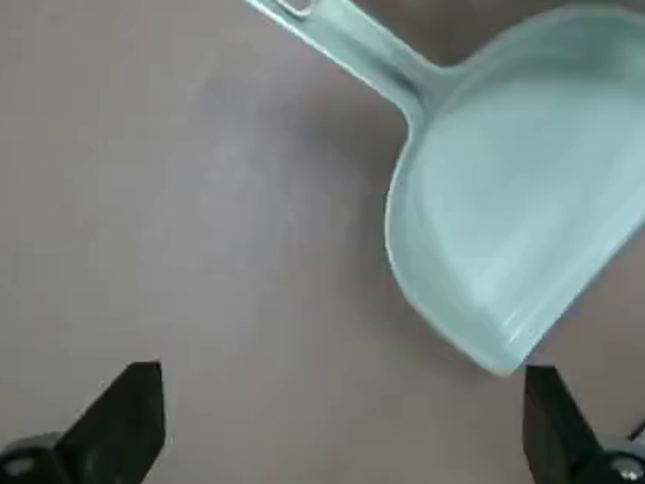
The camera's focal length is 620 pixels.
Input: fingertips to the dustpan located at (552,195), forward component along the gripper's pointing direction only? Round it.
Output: Looks like 25 centimetres.
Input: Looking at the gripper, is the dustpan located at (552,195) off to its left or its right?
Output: Right, judging by the image.
